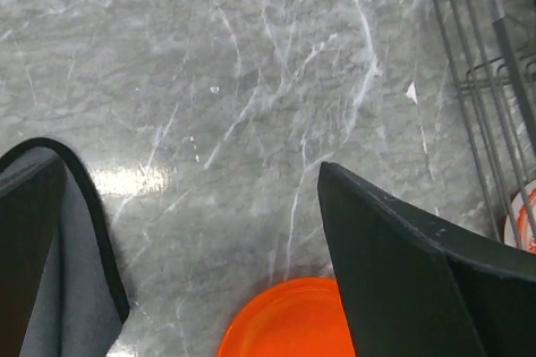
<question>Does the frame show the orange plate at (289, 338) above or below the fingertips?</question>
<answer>In the frame, the orange plate at (289, 338) is below the fingertips.</answer>
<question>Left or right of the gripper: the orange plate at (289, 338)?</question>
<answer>Right for the orange plate at (289, 338).</answer>
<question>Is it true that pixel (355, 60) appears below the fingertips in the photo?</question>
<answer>No.</answer>
